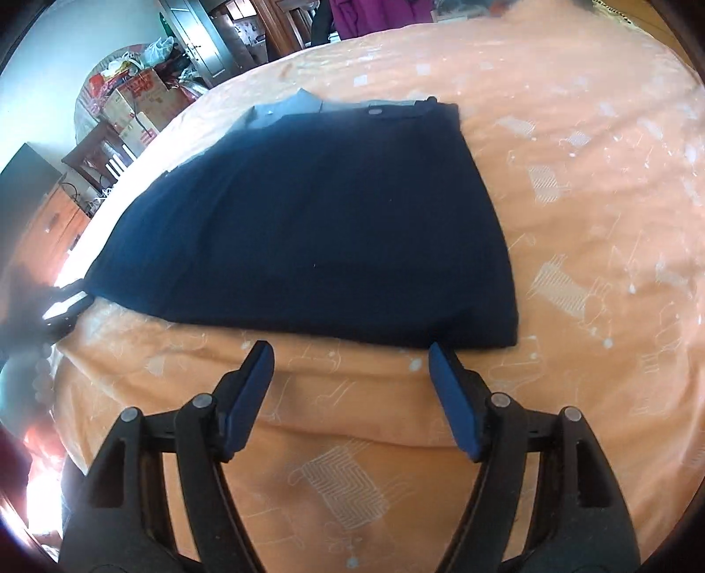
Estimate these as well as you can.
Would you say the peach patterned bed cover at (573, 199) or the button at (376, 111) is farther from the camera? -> button
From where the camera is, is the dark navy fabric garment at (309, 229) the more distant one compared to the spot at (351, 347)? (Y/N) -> Y
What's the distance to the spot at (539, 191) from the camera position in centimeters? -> 15.1
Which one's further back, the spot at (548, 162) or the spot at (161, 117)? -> spot at (161, 117)
